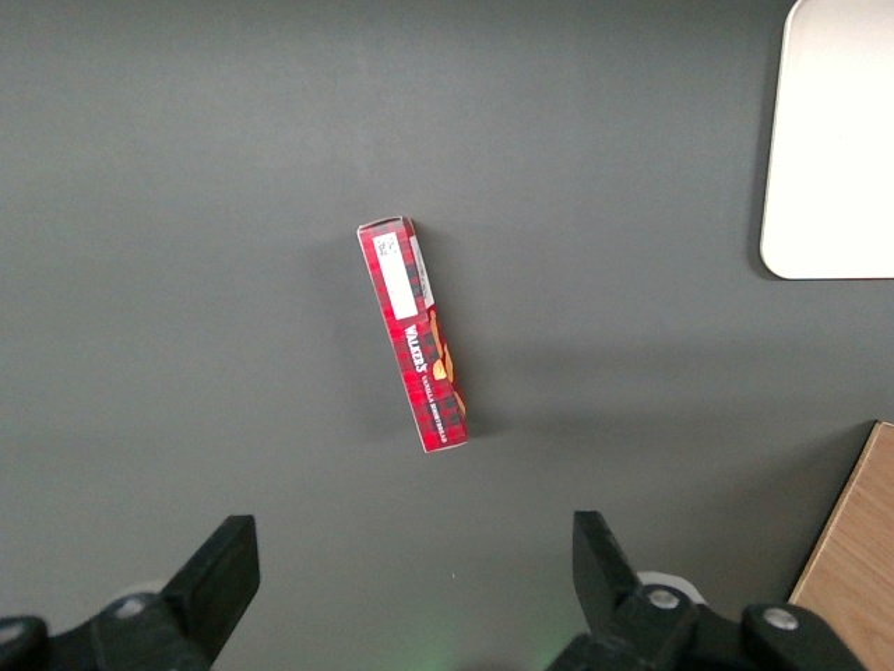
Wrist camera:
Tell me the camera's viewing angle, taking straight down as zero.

approximately 12°

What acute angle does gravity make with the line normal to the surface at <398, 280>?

approximately 0°

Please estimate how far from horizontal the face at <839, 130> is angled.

approximately 1°

